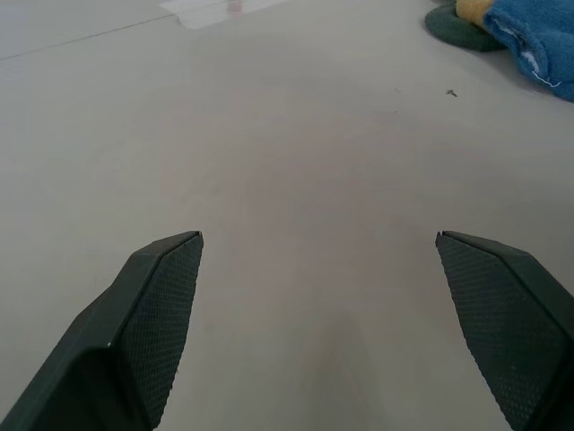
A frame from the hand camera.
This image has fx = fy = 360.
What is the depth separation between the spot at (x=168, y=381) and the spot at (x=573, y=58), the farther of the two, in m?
0.163
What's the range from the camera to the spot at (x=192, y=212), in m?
0.157
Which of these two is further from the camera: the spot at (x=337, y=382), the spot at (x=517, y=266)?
spot at (x=337, y=382)
